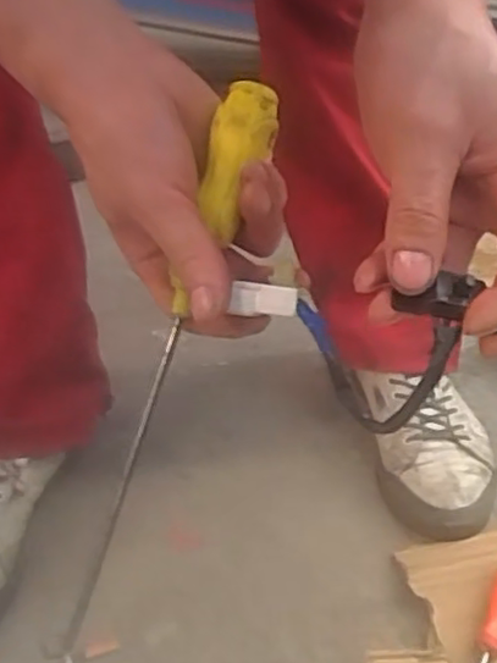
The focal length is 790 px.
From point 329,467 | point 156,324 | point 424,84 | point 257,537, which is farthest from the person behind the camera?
point 156,324

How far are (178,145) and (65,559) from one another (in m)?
0.39

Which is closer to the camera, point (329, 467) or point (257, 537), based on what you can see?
point (257, 537)

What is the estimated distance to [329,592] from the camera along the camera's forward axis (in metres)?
0.62

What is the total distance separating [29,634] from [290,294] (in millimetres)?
366

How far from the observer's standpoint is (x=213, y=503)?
0.69 meters

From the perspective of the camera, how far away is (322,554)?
25.42 inches

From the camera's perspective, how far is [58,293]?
0.60m

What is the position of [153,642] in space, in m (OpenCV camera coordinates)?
(-0.069, 0.225, 0.571)

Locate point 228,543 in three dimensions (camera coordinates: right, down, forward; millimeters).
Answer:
(-16, 175, 650)

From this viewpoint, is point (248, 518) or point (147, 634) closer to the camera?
point (147, 634)

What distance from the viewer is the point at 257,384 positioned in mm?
844

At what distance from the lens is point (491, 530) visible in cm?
66.7

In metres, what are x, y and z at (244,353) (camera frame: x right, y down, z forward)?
(-0.004, 0.025, 0.882)

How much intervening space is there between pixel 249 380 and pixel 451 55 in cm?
56.7

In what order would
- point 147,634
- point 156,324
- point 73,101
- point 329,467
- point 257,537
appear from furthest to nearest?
point 156,324 → point 329,467 → point 257,537 → point 147,634 → point 73,101

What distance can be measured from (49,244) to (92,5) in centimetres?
22.7

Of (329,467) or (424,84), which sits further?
(329,467)

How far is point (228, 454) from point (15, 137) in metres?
0.34

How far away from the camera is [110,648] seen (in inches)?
22.16

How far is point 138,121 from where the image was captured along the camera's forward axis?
381 millimetres

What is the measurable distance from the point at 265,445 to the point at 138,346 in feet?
0.85

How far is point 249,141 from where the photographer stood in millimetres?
393
